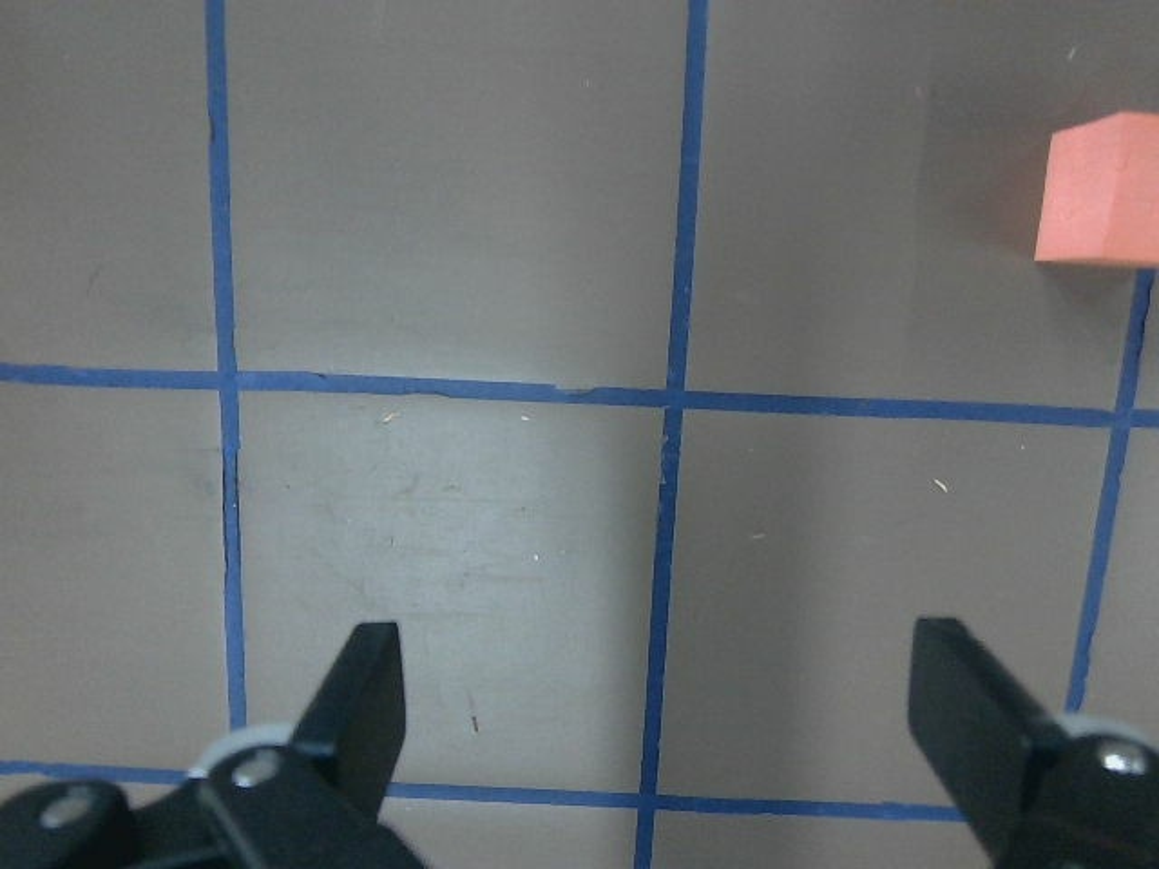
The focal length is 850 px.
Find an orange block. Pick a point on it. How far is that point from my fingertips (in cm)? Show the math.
Where the fingertips would meet: pixel (655, 637), depth ~ 15.9 cm
Orange block: pixel (1103, 190), depth ~ 38.3 cm
Forward = object depth - fingertip depth = 38.3 - 15.9 = 22.4 cm
Right of the fingertips ~ 21.9 cm
Down from the fingertips ~ -14.8 cm
Total distance = sqrt(forward**2 + right**2 + down**2) = sqrt(22.4**2 + 21.9**2 + (-14.8)**2) = 34.6 cm
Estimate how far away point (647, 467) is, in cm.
46.1
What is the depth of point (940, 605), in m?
0.47
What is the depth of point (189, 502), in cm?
46.8
